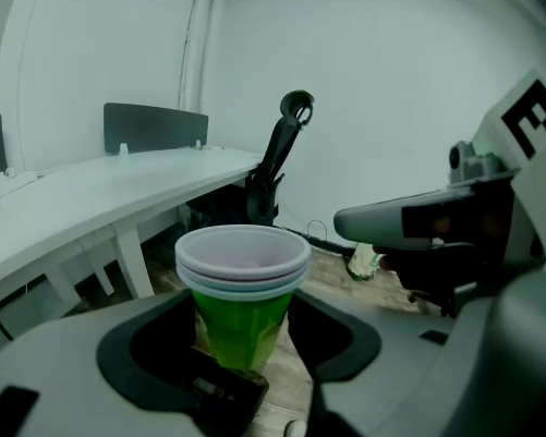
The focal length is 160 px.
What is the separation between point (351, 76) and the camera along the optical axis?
0.97m

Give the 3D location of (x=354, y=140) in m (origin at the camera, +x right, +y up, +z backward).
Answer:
(0.652, 0.596, -1.169)

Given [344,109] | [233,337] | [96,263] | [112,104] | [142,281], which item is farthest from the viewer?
[344,109]

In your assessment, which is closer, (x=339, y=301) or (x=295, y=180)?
(x=339, y=301)

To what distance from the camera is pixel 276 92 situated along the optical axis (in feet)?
3.61

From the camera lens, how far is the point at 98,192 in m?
0.23

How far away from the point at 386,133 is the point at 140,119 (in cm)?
164.6

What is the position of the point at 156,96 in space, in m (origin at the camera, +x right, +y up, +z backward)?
(-0.695, 0.765, -0.703)

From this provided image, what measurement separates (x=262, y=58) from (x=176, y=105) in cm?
78.7

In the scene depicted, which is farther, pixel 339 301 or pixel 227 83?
pixel 227 83

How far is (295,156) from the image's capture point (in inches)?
51.65

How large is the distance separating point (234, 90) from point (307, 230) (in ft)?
4.61

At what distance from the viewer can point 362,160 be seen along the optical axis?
1223 mm

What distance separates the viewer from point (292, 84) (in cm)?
105.9

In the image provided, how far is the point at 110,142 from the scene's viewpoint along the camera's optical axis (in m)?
0.48

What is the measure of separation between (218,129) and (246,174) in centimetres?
83.6

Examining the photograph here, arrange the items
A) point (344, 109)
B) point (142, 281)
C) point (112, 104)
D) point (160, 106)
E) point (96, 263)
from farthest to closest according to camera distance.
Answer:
point (344, 109) > point (160, 106) > point (96, 263) > point (112, 104) > point (142, 281)

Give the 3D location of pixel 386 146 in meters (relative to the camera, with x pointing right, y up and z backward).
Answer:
(0.910, 0.545, -1.138)

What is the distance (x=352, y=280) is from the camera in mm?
1304

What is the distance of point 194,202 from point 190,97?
0.75 metres

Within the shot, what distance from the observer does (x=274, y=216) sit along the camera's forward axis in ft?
3.58

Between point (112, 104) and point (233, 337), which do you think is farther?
point (112, 104)

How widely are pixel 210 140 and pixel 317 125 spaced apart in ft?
3.06
